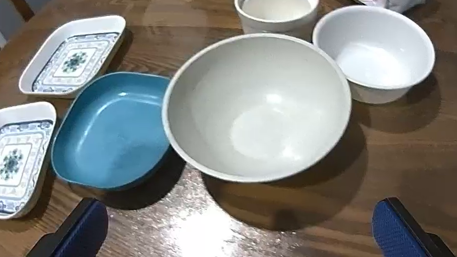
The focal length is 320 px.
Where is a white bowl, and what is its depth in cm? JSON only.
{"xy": [256, 107], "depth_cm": 29.1}
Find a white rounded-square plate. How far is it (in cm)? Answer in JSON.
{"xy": [8, 190], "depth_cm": 27.5}
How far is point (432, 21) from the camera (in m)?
0.351
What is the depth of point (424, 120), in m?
0.265
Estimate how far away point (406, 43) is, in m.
0.287
